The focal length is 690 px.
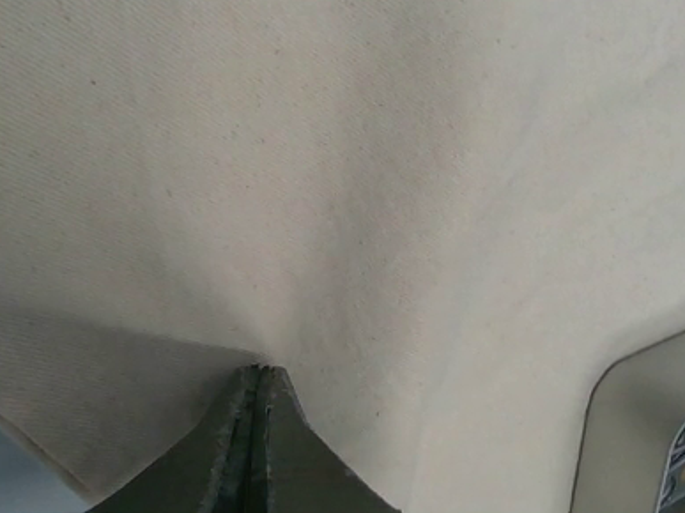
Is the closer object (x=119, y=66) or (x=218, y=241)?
(x=119, y=66)

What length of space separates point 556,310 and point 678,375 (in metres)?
0.056

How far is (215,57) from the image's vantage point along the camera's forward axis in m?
0.120

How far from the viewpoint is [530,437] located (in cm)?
21.7

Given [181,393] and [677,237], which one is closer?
[181,393]

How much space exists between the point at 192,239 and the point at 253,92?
3.0 cm

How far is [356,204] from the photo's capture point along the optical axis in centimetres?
14.7

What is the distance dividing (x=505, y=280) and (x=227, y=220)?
0.083 m

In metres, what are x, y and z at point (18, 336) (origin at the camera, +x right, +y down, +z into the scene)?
(-0.057, 0.014, 0.118)

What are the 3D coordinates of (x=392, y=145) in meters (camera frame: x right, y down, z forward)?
(0.010, -0.023, 0.146)

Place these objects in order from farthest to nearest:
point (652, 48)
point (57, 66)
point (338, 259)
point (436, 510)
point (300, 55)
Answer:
point (436, 510) → point (652, 48) → point (338, 259) → point (300, 55) → point (57, 66)

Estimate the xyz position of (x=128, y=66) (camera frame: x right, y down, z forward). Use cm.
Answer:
(-3.5, -3.1, 11.2)

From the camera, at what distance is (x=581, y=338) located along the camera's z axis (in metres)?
0.211

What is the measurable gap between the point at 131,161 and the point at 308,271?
0.046 meters

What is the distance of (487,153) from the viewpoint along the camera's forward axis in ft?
0.524

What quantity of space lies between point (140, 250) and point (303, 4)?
0.054m

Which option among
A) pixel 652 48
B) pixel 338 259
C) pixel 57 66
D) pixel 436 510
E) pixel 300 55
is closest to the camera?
pixel 57 66

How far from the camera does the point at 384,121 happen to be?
5.64 inches

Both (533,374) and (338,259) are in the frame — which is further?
(533,374)

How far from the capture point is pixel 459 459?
20.1 cm

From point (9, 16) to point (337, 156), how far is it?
0.065 metres

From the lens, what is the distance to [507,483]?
0.720 ft

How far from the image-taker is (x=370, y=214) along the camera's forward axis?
15.0cm
